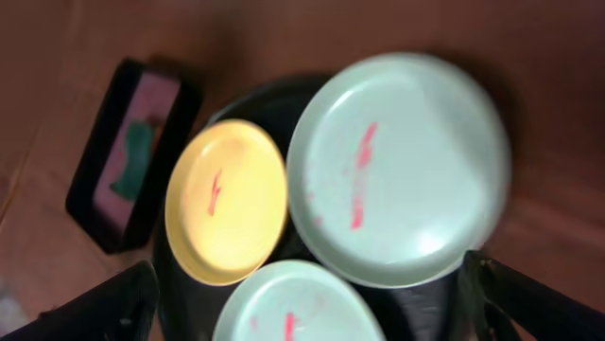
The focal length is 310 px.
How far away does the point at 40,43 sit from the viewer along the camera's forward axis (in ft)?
2.295

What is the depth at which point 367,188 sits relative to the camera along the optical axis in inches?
10.80

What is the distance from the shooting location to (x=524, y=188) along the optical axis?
0.230 metres

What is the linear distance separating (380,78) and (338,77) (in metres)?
0.038

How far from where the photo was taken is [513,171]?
0.236m

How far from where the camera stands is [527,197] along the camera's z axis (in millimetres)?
228

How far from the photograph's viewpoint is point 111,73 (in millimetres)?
603

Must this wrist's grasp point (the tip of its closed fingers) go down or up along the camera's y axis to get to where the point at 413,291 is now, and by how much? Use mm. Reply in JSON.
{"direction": "down", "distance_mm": 65}

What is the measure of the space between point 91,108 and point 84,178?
0.187m

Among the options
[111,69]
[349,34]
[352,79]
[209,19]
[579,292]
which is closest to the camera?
[579,292]

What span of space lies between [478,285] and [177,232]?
374mm

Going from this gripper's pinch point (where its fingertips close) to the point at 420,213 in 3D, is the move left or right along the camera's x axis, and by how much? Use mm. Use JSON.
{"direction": "right", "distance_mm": 96}

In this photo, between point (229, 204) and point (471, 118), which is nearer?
point (471, 118)

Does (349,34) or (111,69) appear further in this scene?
(111,69)

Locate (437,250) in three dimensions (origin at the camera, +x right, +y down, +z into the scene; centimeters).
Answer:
(10.3, 6.1, 22.9)

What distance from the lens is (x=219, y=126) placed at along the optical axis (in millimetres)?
381

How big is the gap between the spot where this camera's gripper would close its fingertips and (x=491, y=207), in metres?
0.177

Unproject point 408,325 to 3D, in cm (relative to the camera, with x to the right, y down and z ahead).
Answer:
(8.9, 12.7, 24.9)

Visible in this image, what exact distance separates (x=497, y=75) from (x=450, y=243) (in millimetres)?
147

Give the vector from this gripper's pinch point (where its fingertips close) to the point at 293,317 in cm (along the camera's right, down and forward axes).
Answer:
(-0.6, 11.0, 20.4)

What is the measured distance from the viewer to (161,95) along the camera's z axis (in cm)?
49.4

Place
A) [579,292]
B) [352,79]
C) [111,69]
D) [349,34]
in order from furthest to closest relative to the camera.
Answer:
[111,69] → [349,34] → [352,79] → [579,292]

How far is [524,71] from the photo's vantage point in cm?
24.5

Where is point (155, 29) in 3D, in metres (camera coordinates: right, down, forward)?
(-0.260, -0.251, 0.549)

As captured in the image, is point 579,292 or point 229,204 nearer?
point 579,292

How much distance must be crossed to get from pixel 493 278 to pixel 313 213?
23.0 centimetres

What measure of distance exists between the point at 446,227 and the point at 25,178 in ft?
2.967
